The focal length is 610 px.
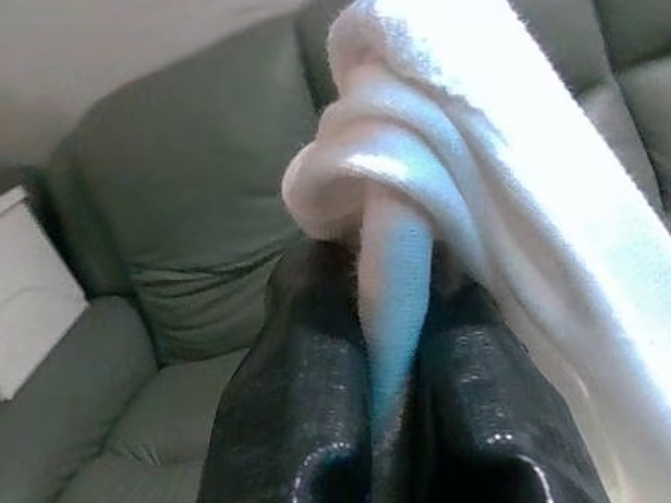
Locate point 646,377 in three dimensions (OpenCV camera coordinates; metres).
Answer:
(0.040, 0.017, 0.079)

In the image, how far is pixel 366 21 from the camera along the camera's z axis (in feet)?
0.225

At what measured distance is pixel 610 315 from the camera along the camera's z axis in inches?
2.99

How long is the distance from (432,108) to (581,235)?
0.025 m

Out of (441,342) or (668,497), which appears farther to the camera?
(668,497)

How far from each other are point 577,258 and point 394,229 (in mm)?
24

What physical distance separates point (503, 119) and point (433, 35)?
0.041ft

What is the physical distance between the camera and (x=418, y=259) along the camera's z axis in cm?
6.9

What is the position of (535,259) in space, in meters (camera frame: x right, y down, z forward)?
(0.025, 0.001, 0.075)

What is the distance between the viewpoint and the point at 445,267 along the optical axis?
77 millimetres

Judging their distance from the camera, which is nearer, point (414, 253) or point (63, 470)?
point (414, 253)

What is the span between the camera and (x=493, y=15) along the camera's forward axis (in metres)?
0.074

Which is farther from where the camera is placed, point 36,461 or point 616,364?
point 36,461

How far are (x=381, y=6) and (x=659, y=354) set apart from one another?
0.190 feet

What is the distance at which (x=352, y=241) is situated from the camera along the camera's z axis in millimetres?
80

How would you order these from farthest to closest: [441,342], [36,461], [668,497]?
[36,461] > [668,497] > [441,342]

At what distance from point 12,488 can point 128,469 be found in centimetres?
16.1

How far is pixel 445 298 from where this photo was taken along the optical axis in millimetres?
74

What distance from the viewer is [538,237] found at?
73 millimetres

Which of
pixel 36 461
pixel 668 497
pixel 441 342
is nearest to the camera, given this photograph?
pixel 441 342

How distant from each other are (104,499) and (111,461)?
78 mm

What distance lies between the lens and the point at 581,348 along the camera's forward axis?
78 mm

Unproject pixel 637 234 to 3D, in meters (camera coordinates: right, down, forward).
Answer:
(0.040, -0.002, 0.081)
